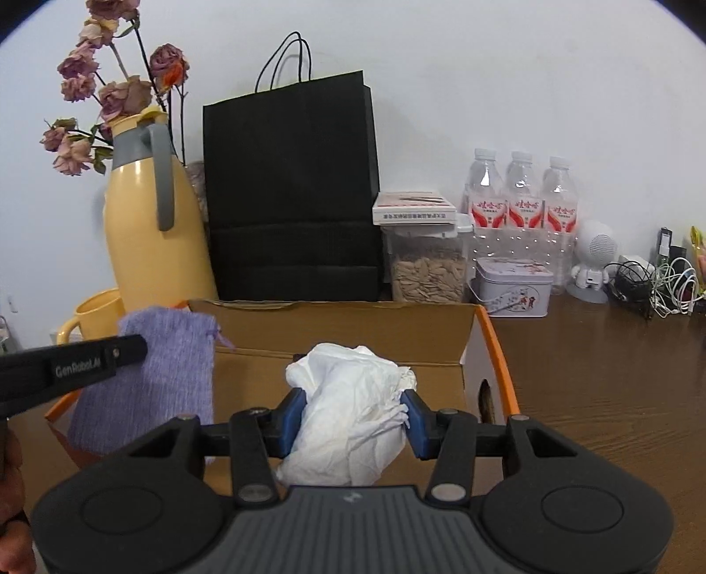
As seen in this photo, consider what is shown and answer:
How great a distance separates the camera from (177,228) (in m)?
0.34

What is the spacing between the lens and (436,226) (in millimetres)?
372

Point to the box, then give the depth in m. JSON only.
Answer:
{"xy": [353, 327], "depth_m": 0.327}

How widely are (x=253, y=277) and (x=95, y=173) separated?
1.843 feet

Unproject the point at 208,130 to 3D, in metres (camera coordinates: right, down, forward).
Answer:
(-0.215, -0.279, 0.395)

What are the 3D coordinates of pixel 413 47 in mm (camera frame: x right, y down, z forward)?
(94, -428, 380)

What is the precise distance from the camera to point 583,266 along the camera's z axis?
0.45 meters

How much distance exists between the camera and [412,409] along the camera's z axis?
11.2 cm

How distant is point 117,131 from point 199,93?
254 millimetres

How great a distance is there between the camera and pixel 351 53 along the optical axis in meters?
0.40

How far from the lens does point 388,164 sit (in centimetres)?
48.2

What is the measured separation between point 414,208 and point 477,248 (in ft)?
0.51

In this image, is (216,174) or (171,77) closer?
(171,77)

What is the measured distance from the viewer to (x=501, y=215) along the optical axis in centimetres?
43.8

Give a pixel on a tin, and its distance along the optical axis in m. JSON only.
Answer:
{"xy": [514, 287], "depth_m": 0.397}

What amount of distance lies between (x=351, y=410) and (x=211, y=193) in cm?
44.4

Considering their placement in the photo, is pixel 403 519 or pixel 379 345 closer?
pixel 403 519

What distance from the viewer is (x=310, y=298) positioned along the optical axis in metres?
0.47

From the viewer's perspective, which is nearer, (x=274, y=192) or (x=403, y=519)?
(x=403, y=519)
